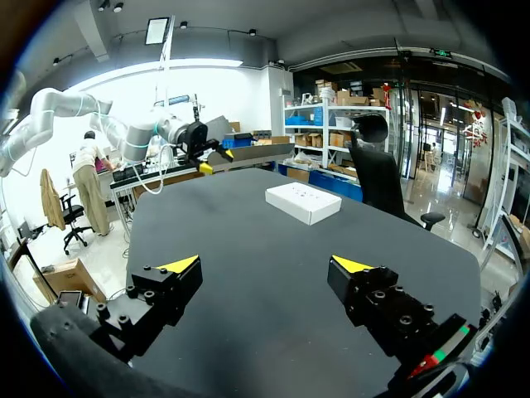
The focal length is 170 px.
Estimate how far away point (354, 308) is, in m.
0.068
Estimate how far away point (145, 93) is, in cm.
226.3
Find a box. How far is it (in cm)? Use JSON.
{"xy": [303, 203], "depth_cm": 46.5}
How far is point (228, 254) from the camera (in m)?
0.333
